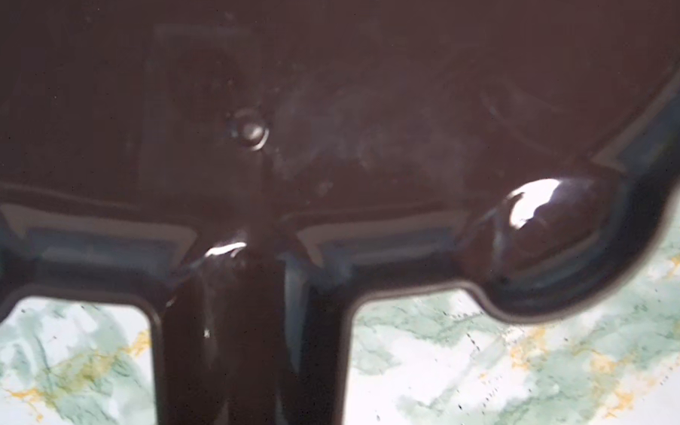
In this photo, does the spot at column 615, row 380 lie less than 0.1 metres from the point the shot was taken from? True or false?
false
In this picture, how far from the camera is the spot at column 165, row 11, in m? A rough figure will do.
0.07 metres
Is the spot at column 678, row 404 farther from the camera than the spot at column 188, row 329, or is it the other way around?
the spot at column 678, row 404
Estimate the camera's range to the spot at column 289, row 335. Use m. A rough figure will do.
0.08 metres
the depth at the spot at column 382, row 99, in m? A rough figure will do.
0.07 metres
